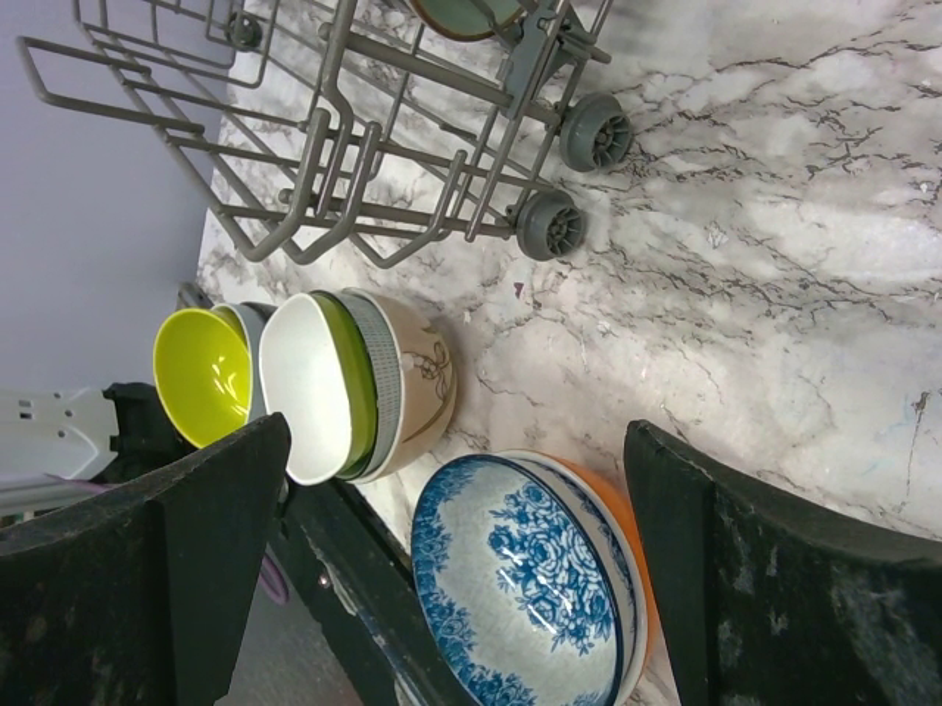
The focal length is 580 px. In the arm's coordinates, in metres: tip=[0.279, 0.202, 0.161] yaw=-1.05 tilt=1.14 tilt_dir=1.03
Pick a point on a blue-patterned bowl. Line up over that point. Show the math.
Blue-patterned bowl: at (508, 567)
Where the gripper would land: (710, 409)
Error right in the picture ≈ -0.094 m
Error up in the picture ≈ -0.081 m
Picture right, in the arm's axes = (cos(yaw), sin(yaw)) = (cos(-1.05), sin(-1.05)) = (0.498, -0.867)
Picture up, in the arm's axes = (-sin(yaw), cos(yaw)) = (0.867, 0.498)
Move = error right × picture right + error up × picture up = -0.094 × (0.498, -0.867) + (-0.081) × (0.867, 0.498) = (-0.117, 0.041) m
New position = tip + move = (0.279, 0.202) + (-0.117, 0.041) = (0.162, 0.243) m
Length of the move = √((-0.117)² + 0.041²) = 0.124 m
Lined up already (within 0.02 m)? 0.124 ≥ 0.02, so no
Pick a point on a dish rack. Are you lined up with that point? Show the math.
Dish rack: at (345, 146)
Where the gripper would land: (710, 409)
Error right in the picture ≈ -0.055 m
Error up in the picture ≈ 0.093 m
Picture right, in the arm's axes = (cos(yaw), sin(yaw)) = (cos(-1.05), sin(-1.05)) = (0.498, -0.867)
Picture up, in the arm's axes = (-sin(yaw), cos(yaw)) = (0.867, 0.498)
Move = error right × picture right + error up × picture up = -0.055 × (0.498, -0.867) + 0.093 × (0.867, 0.498) = (0.053, 0.094) m
New position = tip + move = (0.279, 0.202) + (0.053, 0.094) = (0.332, 0.296) m
Length of the move = √(0.053² + 0.094²) = 0.108 m
Lined up (within 0.02 m)? 0.108 ≥ 0.02, so no
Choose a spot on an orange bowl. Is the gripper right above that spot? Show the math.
Orange bowl: at (615, 500)
Where the gripper would land: (710, 409)
Error right in the picture ≈ -0.024 m
Error up in the picture ≈ -0.037 m
Picture right, in the arm's axes = (cos(yaw), sin(yaw)) = (cos(-1.05), sin(-1.05)) = (0.498, -0.867)
Picture up, in the arm's axes = (-sin(yaw), cos(yaw)) = (0.867, 0.498)
Move = error right × picture right + error up × picture up = -0.024 × (0.498, -0.867) + (-0.037) × (0.867, 0.498) = (-0.044, 0.002) m
New position = tip + move = (0.279, 0.202) + (-0.044, 0.002) = (0.235, 0.204) m
Length of the move = √((-0.044)² + 0.002²) = 0.044 m
Lined up (within 0.02 m)? 0.044 ≥ 0.02, so no
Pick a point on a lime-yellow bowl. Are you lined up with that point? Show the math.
Lime-yellow bowl: at (200, 356)
Where the gripper would land: (710, 409)
Error right in the picture ≈ -0.375 m
Error up in the picture ≈ 0.038 m
Picture right, in the arm's axes = (cos(yaw), sin(yaw)) = (cos(-1.05), sin(-1.05)) = (0.498, -0.867)
Picture up, in the arm's axes = (-sin(yaw), cos(yaw)) = (0.867, 0.498)
Move = error right × picture right + error up × picture up = -0.375 × (0.498, -0.867) + 0.038 × (0.867, 0.498) = (-0.154, 0.344) m
New position = tip + move = (0.279, 0.202) + (-0.154, 0.344) = (0.125, 0.546) m
Length of the move = √((-0.154)² + 0.344²) = 0.377 m
Lined up (within 0.02 m)? 0.377 ≥ 0.02, so no
